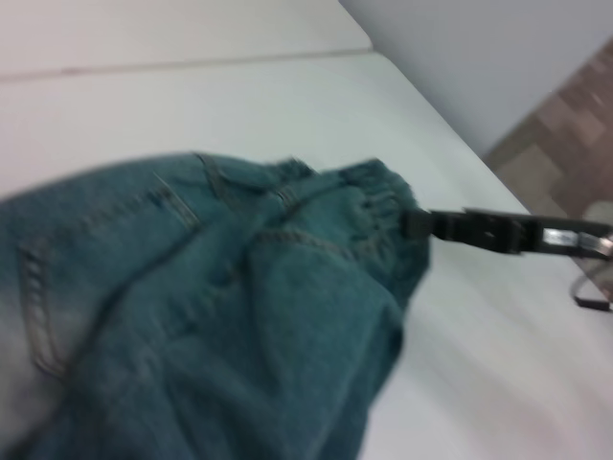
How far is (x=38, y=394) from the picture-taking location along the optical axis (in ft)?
0.851

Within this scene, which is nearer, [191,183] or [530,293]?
[191,183]

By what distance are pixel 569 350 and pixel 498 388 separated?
5.66 inches

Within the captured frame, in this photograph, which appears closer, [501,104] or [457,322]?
[457,322]

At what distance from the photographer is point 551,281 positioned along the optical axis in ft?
2.066

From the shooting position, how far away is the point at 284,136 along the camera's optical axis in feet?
1.661

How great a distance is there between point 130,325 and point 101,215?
0.261 ft

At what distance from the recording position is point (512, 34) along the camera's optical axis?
675 millimetres

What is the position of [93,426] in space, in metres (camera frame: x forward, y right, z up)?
(0.245, -0.086, -0.080)

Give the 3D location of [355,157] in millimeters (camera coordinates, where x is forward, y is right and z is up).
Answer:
(555, 53, 73)

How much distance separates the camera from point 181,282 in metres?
0.319

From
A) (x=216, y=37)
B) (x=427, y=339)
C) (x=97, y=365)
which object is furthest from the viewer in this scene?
(x=216, y=37)

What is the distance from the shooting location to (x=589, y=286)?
26.82 inches

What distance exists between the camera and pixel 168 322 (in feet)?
0.961

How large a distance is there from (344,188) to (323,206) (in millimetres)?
32

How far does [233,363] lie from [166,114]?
22.2 cm

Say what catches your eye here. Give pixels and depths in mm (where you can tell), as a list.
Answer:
- waist (378,205): 404 mm
- brown floor (565,126)

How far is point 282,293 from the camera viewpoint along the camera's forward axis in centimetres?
31.5
